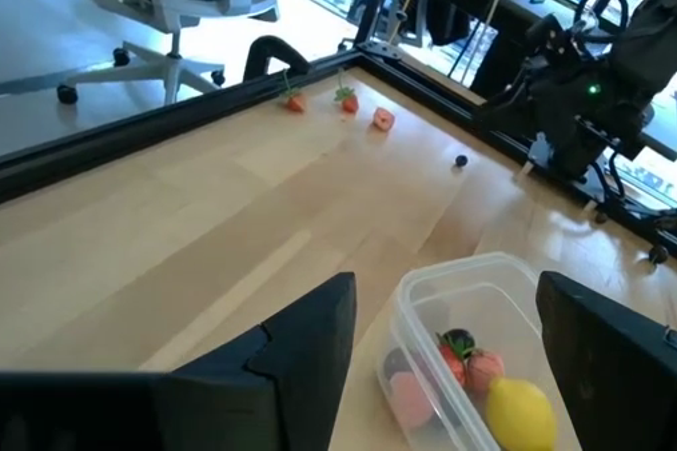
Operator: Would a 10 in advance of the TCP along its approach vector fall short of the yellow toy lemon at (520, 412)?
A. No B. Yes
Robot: A. No
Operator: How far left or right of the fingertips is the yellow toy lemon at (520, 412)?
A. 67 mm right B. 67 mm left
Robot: A. 67 mm right
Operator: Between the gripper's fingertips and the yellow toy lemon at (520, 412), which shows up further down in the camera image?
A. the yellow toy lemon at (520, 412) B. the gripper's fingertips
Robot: A. the yellow toy lemon at (520, 412)
